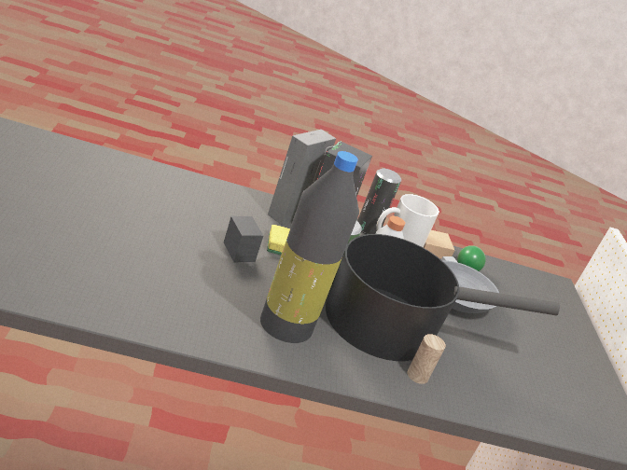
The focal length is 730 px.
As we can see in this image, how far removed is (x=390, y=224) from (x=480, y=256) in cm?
25.4

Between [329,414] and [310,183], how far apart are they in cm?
79.3

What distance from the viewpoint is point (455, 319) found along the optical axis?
1339 mm

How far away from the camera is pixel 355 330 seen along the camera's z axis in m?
1.171

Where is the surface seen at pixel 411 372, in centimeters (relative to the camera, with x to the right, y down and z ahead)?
(15.5, 21.7, 115.4)

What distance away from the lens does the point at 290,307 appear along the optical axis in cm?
110.8

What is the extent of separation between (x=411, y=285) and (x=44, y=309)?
2.036 ft

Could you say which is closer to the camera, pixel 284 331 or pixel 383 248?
pixel 284 331

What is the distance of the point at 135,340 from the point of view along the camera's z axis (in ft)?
3.433

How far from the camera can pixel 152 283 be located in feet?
3.826

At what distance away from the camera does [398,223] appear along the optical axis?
1315 mm

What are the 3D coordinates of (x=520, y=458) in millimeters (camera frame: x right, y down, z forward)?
(473, 512, 1669)

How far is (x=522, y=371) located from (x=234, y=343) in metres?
0.512

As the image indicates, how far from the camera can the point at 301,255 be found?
1.065 m

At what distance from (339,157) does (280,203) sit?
16.57 inches

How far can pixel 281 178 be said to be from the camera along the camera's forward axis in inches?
55.28

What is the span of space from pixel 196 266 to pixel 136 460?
65.5 cm

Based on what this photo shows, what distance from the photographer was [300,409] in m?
1.948

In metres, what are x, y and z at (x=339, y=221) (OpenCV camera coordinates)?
(0.036, -0.019, 1.030)

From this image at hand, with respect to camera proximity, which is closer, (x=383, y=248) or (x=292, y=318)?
(x=292, y=318)
